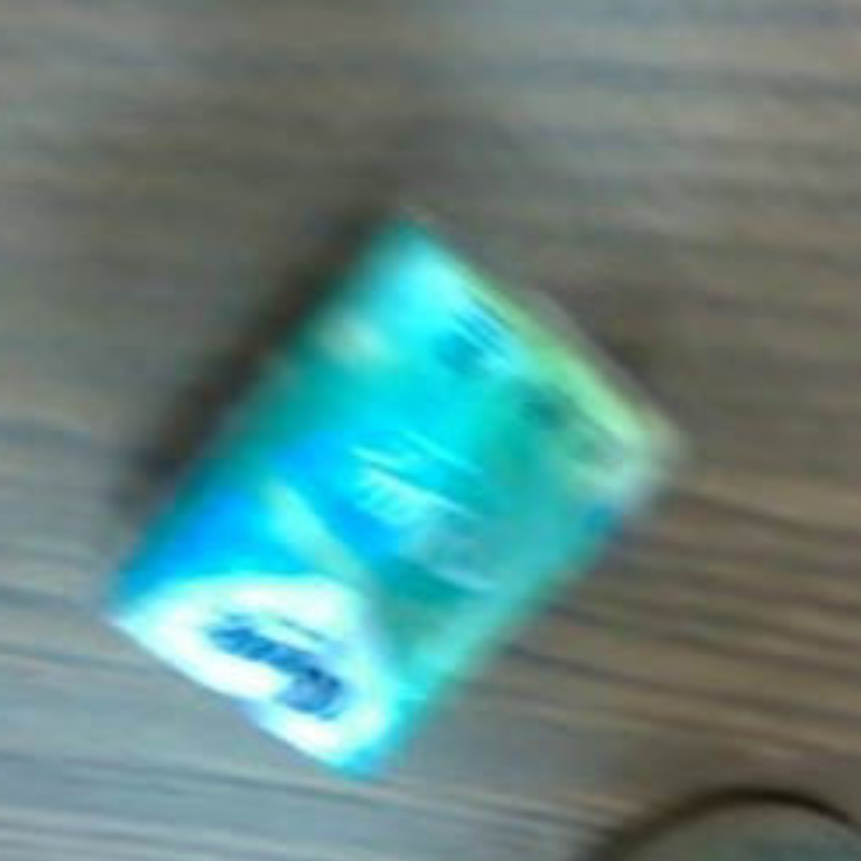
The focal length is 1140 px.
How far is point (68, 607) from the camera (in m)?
0.194
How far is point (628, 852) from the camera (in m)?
0.216
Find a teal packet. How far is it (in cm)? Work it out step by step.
Pixel: (442, 453)
Edge pixels: (250, 399), (523, 617)
Apparent size = √((523 - 250)² + (617 - 399)²) = 349 px
Actual size ≈ 4.9 cm
Distance = focal length · actual size / apparent size = 1140 · 4.9 / 349 = 16.0 cm
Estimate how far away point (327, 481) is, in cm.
15.4
